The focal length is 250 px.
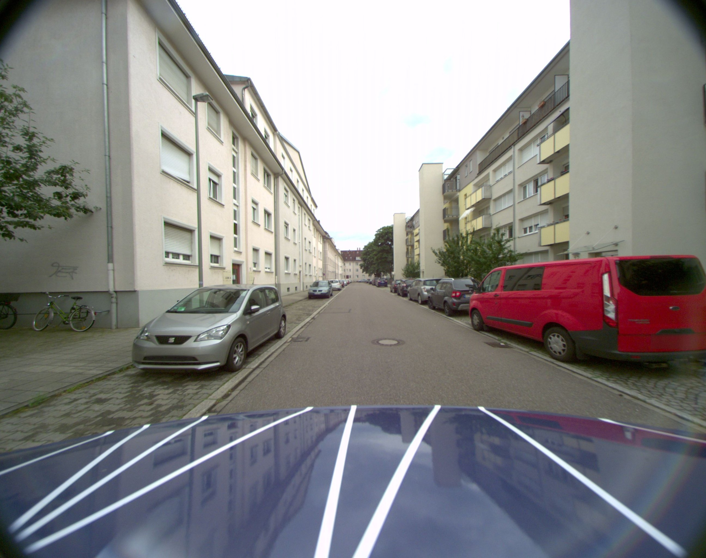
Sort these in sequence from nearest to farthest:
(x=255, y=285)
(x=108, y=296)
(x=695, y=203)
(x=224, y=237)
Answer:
(x=108, y=296), (x=695, y=203), (x=224, y=237), (x=255, y=285)

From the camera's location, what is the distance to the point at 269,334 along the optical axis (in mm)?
5688

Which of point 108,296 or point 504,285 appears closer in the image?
point 504,285

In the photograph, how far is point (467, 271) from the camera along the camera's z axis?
23.6 meters

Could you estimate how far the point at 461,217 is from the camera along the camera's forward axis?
2715cm

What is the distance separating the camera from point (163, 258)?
850 centimetres

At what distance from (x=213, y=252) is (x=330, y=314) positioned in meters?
6.22

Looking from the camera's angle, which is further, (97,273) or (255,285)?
(255,285)

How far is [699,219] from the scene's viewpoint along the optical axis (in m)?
8.03

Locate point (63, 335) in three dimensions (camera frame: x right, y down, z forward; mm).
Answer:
(-8192, 1502, 6969)

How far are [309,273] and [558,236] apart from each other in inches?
978

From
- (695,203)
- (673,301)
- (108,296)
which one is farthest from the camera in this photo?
(695,203)

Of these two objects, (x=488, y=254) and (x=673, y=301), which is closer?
(x=673, y=301)

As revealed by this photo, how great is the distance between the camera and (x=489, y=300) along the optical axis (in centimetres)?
684

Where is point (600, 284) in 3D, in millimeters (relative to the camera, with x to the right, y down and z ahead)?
(3939, 45, 3967)

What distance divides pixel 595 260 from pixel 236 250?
16.6m

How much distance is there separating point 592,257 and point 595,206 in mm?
1912

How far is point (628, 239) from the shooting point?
8124 mm

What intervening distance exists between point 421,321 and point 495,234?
13696 mm

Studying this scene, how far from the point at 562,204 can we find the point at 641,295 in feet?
46.3

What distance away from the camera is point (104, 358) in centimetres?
513

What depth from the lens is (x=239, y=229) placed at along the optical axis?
14242mm

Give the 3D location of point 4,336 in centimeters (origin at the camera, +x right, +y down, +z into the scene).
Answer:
(-935, 147, 663)
